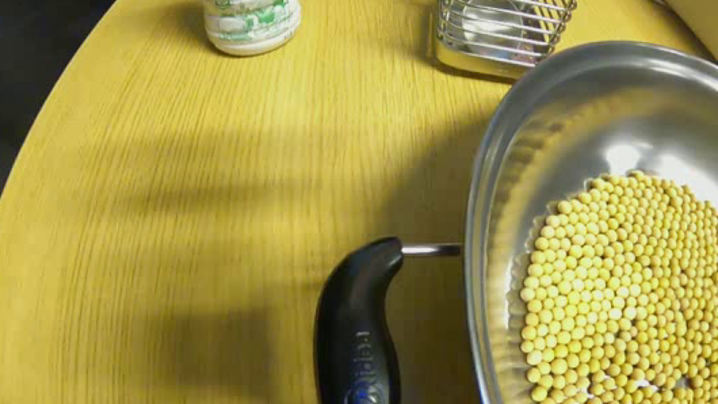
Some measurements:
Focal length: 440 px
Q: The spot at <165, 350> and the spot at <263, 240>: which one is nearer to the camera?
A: the spot at <165, 350>
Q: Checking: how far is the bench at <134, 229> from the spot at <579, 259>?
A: 21.1 cm
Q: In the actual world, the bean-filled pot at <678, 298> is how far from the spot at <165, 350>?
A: 24.5 cm
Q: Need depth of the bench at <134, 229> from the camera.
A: 19.2 cm
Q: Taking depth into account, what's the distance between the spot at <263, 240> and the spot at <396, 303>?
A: 6.7 cm
